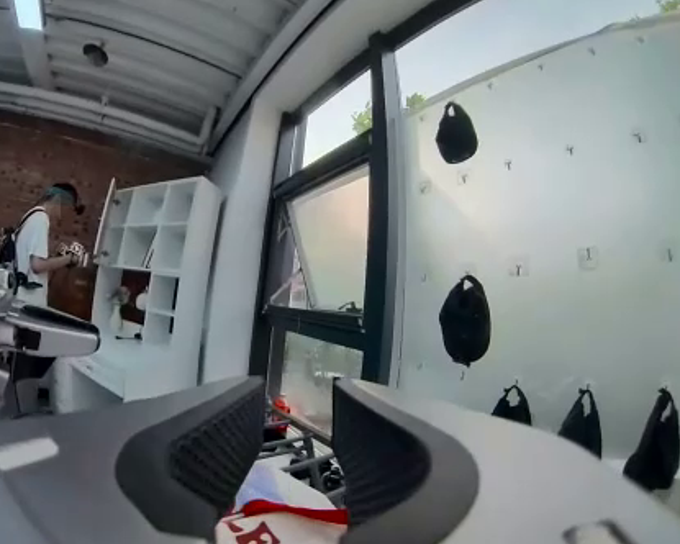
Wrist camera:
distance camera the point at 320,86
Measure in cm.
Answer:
about 144cm
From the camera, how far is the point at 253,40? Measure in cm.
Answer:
about 127cm
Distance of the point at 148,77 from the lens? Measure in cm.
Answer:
about 138cm
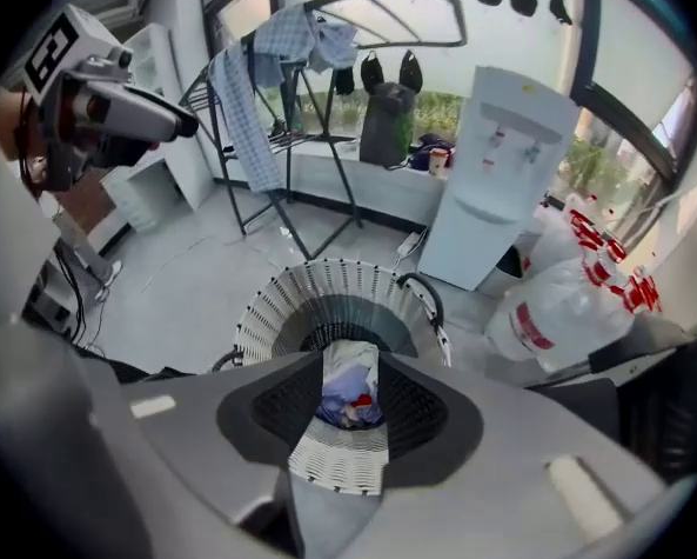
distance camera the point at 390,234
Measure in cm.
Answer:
about 103cm
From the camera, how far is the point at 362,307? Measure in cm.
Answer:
about 52cm
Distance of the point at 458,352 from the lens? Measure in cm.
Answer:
about 63cm
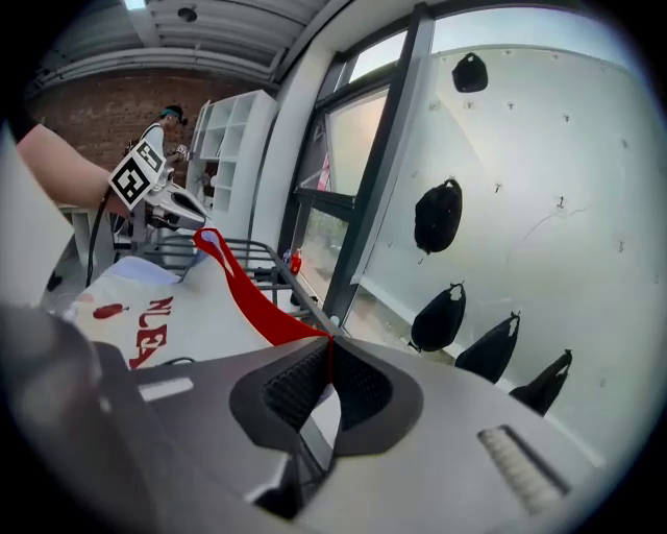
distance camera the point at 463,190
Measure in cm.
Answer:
about 40cm
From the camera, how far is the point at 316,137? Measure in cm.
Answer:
about 114cm
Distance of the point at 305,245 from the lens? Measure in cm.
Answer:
about 142cm
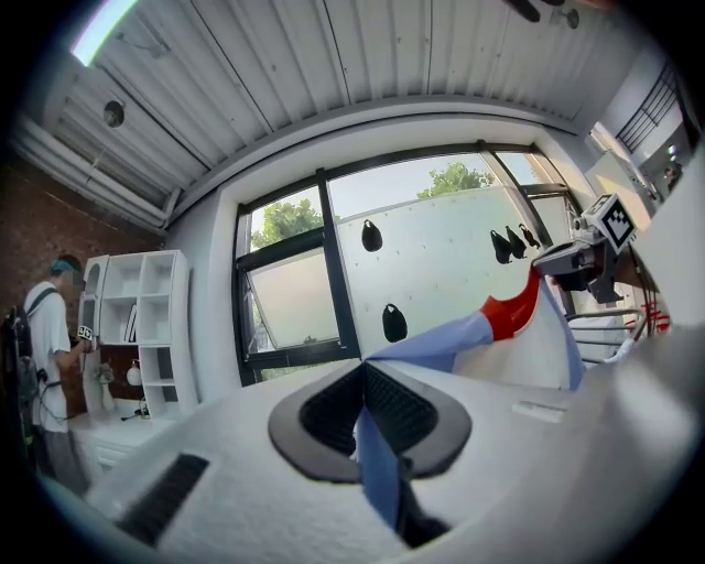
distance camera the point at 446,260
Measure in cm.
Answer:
about 109cm
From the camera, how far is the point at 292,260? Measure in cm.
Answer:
about 133cm
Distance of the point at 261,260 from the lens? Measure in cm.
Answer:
about 127cm
